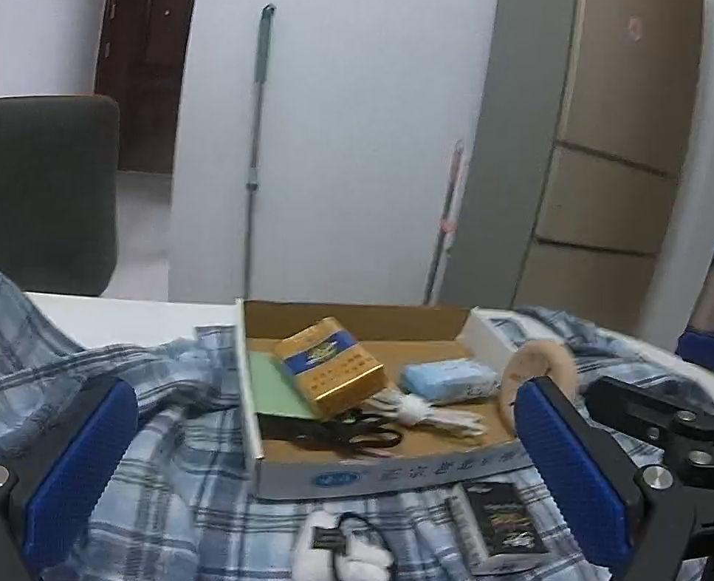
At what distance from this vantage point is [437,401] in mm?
367

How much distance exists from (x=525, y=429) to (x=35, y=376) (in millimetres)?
254

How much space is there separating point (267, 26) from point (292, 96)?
233 mm

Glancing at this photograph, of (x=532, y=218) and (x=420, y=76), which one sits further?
(x=420, y=76)

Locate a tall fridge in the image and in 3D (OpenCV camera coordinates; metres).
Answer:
[602, 104], at (0.630, -0.450, 0.958)

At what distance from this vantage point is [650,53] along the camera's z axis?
2.997ft

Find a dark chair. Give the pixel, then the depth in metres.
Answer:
[44,193], 0.787 metres

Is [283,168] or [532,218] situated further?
[283,168]

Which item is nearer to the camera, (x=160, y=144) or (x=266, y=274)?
(x=266, y=274)

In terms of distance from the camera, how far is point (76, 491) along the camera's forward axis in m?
0.073

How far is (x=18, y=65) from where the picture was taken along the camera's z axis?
6.226ft

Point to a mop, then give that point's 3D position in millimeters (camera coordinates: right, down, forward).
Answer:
(258, 119), at (-293, -511, 1273)

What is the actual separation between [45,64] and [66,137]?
94.99 inches

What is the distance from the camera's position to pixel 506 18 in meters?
1.194

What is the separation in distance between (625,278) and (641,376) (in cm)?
98.5

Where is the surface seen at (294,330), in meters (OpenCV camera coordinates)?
(-0.057, 0.037, 0.412)

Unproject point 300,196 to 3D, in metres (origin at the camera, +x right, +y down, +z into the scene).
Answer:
(-0.181, -0.299, 1.419)

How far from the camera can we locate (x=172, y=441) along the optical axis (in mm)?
261

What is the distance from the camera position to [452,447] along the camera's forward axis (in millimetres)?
333

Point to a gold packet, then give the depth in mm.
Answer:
(328,367), 317 mm

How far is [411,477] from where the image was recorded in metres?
0.276

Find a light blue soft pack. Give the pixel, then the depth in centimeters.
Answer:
[450,381], 36.4 centimeters

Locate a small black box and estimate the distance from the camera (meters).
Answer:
(498, 525), 0.238 meters
